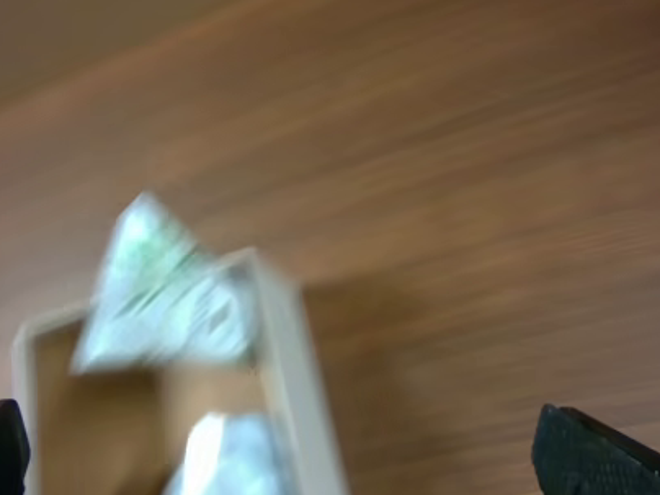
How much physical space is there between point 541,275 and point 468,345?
0.074 meters

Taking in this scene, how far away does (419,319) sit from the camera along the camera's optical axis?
1.333 feet

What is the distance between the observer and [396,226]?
0.432m

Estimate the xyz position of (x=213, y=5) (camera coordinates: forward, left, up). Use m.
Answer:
(0.533, 0.121, 0.250)

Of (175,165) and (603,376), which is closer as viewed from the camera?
(603,376)

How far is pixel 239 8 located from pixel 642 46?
0.370m

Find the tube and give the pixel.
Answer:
(160, 294)

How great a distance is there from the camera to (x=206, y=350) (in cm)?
32.4

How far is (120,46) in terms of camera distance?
54.4 cm

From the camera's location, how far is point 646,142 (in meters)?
0.404

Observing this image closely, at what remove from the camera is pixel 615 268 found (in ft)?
1.261

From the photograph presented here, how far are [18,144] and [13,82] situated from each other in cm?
6.7

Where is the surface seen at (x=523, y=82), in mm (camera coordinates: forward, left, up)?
(441, -158, 135)

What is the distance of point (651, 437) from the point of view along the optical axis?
0.351m

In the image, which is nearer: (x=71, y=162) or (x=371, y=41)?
(x=371, y=41)

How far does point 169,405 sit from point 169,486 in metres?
0.061

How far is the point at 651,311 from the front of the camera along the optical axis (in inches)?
14.62
